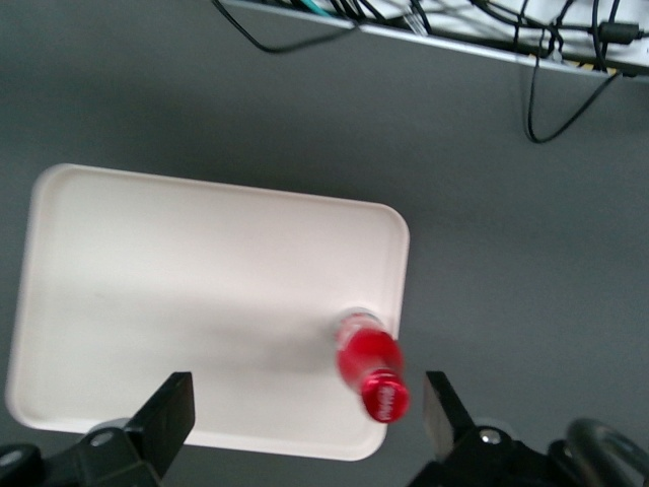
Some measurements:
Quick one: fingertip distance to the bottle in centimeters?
9.9 centimeters
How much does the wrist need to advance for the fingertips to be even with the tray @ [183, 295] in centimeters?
21.9 centimeters
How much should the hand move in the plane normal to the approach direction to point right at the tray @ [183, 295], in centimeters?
13.2 centimeters left and 2.5 centimeters down
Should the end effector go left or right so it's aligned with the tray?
Left
